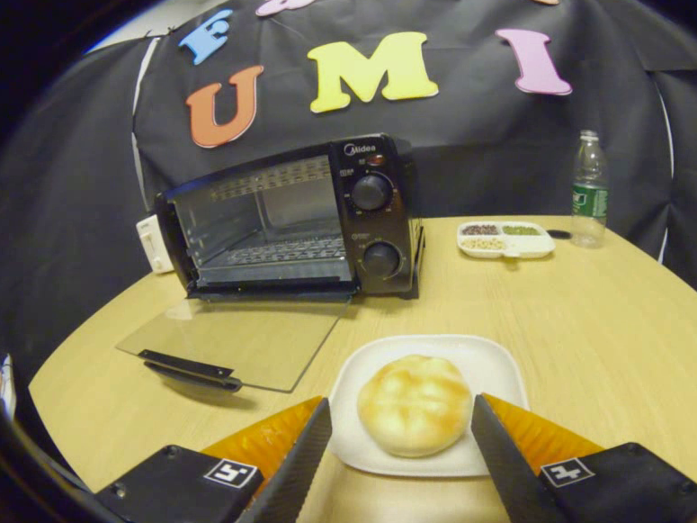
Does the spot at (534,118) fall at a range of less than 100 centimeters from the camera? yes
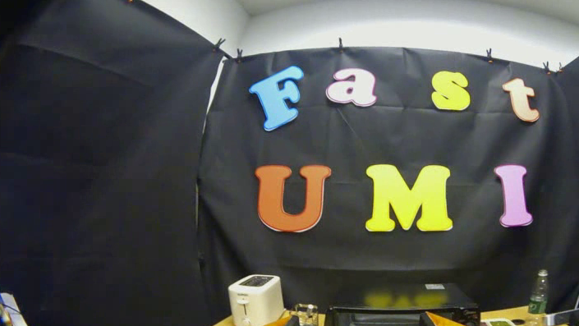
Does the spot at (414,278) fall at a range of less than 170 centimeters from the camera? yes
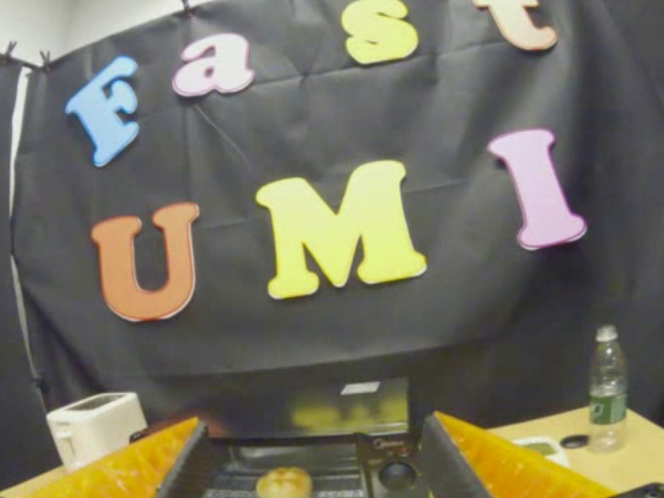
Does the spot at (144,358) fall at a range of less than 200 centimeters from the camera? yes
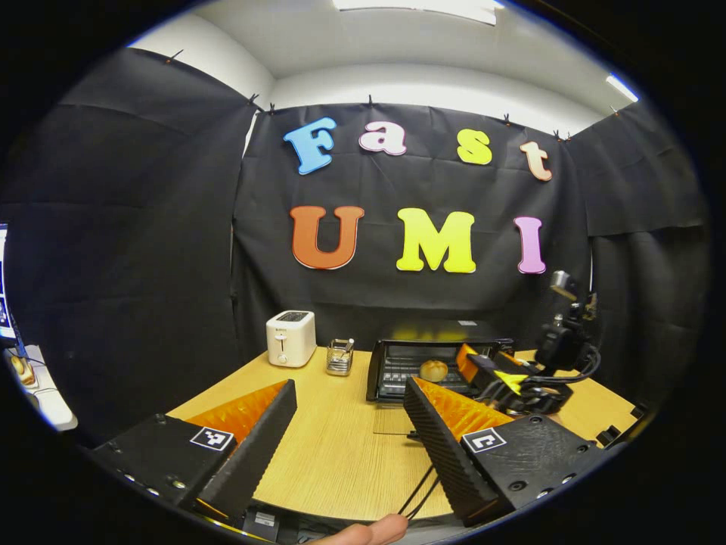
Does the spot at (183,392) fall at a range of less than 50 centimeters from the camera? no
